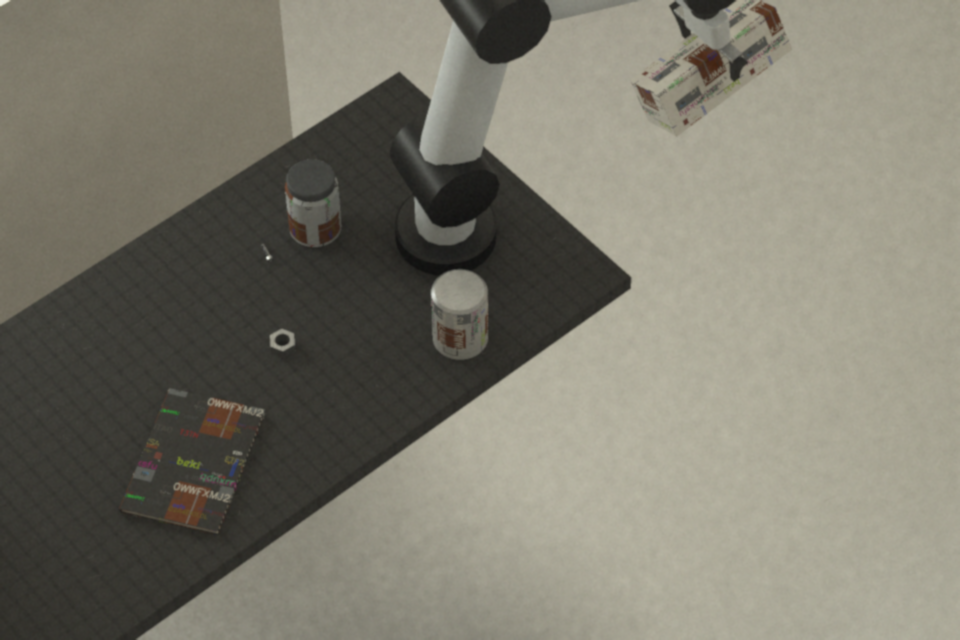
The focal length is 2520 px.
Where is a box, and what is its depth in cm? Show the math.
Location: (707, 69)
Opposite edges: (645, 114), (778, 14)
Span in pixels = sqrt((778 - 645)**2 + (114 - 14)**2) = 166 px
Real span ~ 23.0 cm
Depth = focal length * real span / span in pixels = 2520 * 23.0 / 166 = 349.2 cm
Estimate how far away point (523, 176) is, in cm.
449.6
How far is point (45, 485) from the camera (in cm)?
326.5
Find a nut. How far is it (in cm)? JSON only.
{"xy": [282, 349], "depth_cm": 337.0}
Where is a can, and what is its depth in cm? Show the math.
Location: (460, 314)
Opposite edges: (459, 270), (459, 359)
Span in pixels = 359 - 270 = 89 px
Real span ~ 12.4 cm
Depth = focal length * real span / span in pixels = 2520 * 12.4 / 89 = 351.1 cm
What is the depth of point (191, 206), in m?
3.54
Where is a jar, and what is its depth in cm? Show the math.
Location: (313, 203)
Opposite edges: (308, 160), (317, 246)
Span in pixels = sqrt((317 - 308)**2 + (246 - 160)**2) = 86 px
Real span ~ 12.3 cm
Depth = focal length * real span / span in pixels = 2520 * 12.3 / 86 = 360.4 cm
